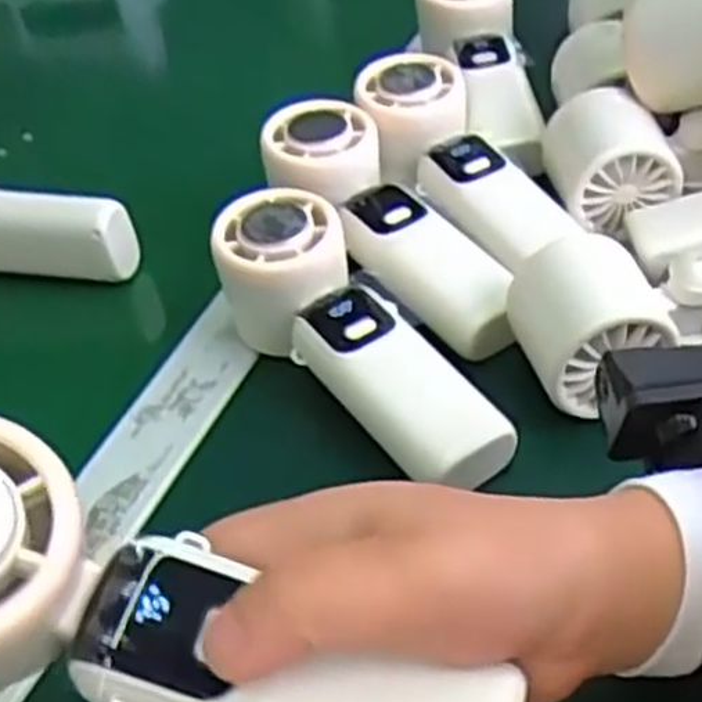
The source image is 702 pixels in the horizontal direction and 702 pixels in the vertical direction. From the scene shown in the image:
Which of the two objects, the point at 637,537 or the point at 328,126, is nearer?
the point at 637,537

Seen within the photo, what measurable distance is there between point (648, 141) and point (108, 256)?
0.869 feet

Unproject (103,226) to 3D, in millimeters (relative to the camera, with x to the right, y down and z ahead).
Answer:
(-119, -59, 507)

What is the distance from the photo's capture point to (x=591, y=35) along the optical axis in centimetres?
52.5

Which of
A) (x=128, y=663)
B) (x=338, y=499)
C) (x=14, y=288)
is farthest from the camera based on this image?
(x=14, y=288)

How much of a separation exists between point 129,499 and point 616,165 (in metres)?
0.26

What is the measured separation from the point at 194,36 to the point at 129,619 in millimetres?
1064

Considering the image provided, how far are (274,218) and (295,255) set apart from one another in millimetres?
23

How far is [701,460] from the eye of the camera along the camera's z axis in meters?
0.28

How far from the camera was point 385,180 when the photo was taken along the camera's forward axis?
510mm

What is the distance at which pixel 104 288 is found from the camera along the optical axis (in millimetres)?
541

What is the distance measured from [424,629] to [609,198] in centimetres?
29.2

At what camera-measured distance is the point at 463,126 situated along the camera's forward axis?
507 millimetres

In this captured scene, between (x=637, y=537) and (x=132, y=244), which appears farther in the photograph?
(x=132, y=244)

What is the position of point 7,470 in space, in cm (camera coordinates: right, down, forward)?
(-7.7, 2.7, 23.1)

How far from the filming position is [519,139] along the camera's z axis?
0.52 m

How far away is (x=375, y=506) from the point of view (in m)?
0.25

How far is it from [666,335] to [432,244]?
0.396 feet

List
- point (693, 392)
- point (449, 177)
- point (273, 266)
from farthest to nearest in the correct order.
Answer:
point (449, 177)
point (273, 266)
point (693, 392)

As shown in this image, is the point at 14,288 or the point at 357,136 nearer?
the point at 357,136

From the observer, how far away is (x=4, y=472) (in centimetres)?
23.0

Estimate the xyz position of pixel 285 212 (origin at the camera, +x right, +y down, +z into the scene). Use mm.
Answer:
(-27, -59, 442)

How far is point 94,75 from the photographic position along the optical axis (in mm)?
1242
